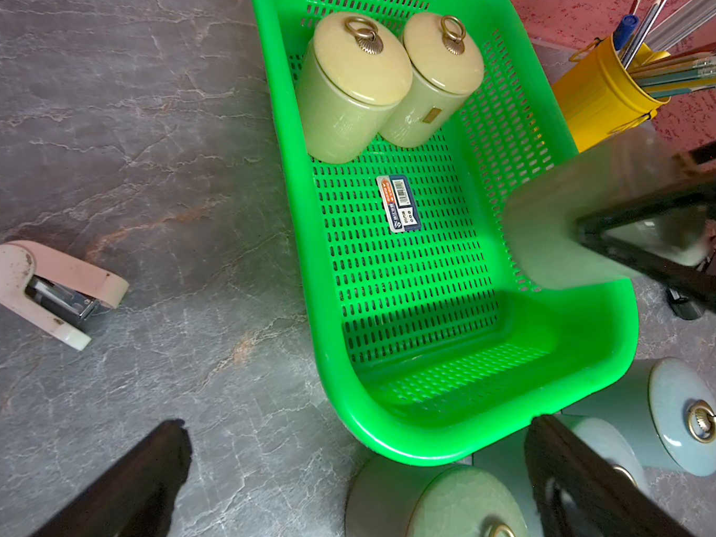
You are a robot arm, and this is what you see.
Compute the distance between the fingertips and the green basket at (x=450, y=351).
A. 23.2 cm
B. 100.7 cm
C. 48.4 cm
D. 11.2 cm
A
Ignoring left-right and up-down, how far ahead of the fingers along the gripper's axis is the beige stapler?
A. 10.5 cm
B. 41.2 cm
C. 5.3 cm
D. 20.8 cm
A
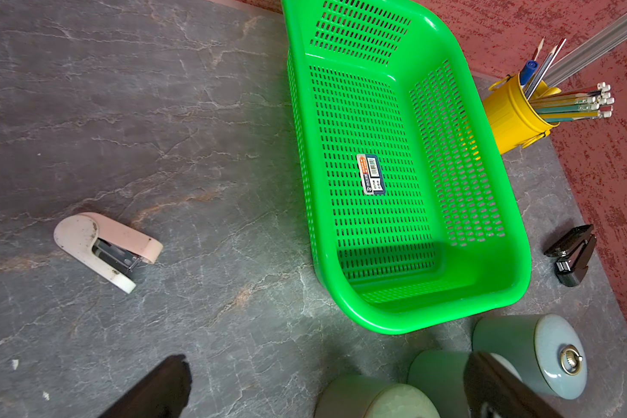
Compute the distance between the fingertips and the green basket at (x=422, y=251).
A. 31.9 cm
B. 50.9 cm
A
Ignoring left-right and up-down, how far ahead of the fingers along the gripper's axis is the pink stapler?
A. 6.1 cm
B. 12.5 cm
B
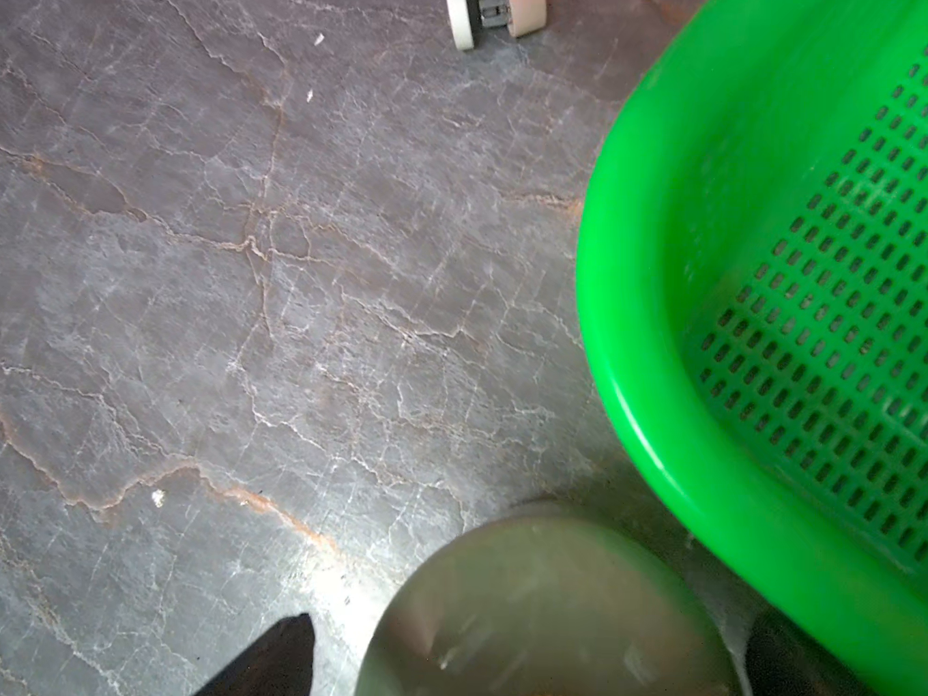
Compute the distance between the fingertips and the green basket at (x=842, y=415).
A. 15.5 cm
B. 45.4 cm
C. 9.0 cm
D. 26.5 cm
A
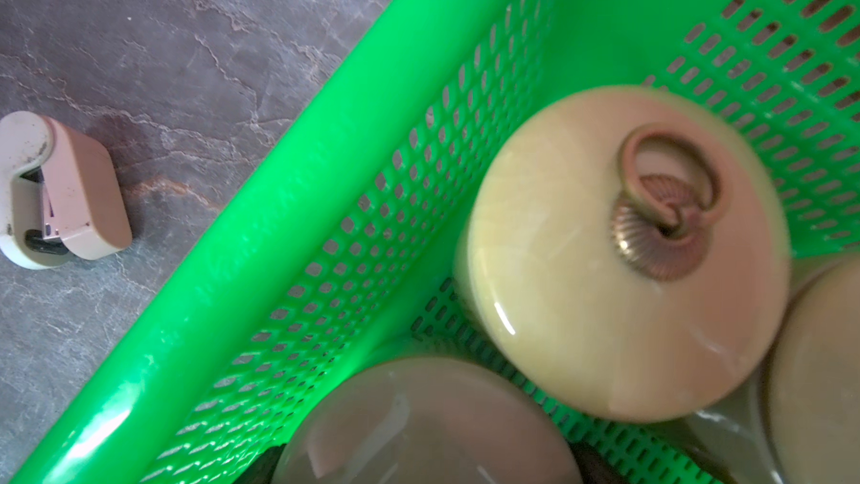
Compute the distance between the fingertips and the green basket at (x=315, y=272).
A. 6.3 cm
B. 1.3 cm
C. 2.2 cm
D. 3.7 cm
A
